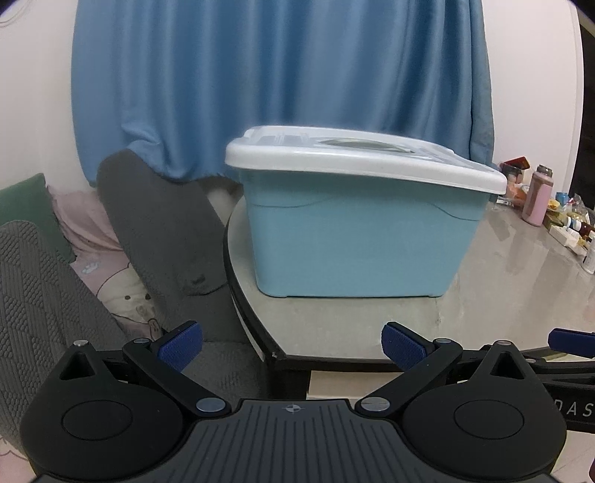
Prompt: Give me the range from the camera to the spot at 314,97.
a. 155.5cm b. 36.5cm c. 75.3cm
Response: c.

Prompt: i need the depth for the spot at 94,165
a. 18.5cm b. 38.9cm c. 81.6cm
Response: c.

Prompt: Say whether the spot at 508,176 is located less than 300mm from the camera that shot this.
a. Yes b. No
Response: b.

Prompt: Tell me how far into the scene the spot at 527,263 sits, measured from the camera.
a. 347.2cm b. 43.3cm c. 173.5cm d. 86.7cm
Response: b.

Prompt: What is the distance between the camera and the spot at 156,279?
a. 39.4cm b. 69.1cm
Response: b.

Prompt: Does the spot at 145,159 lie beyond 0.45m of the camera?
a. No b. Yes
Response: b.

